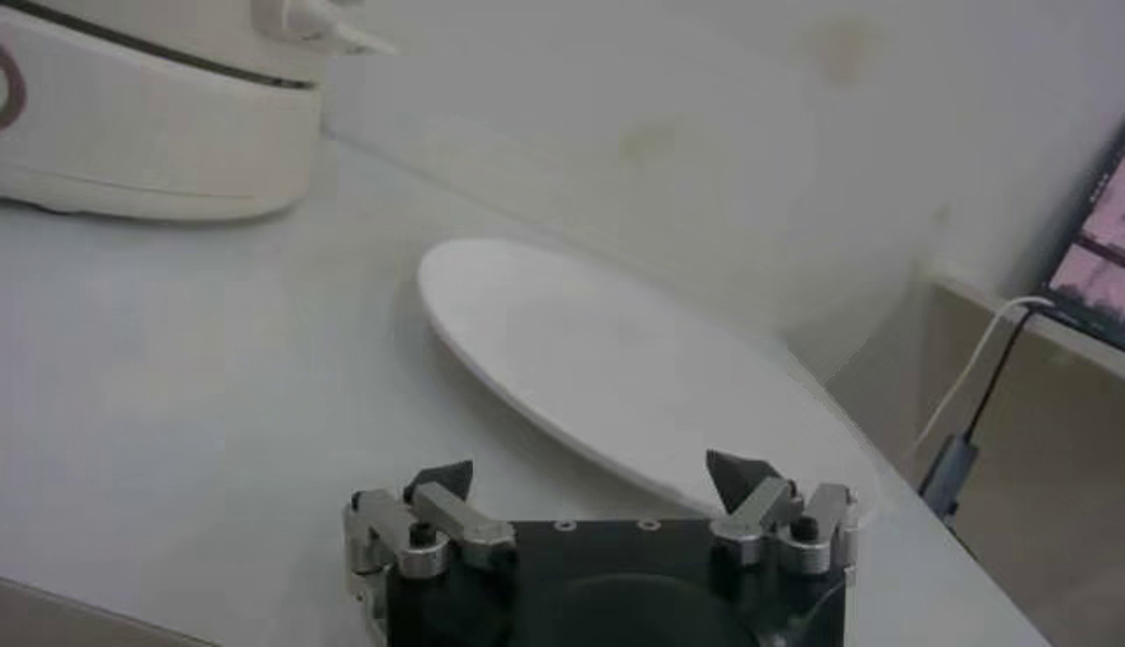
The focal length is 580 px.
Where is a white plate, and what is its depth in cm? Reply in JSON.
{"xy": [651, 387], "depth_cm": 39.1}
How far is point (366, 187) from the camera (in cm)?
55.2
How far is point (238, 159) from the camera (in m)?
0.32
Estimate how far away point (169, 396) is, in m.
0.21
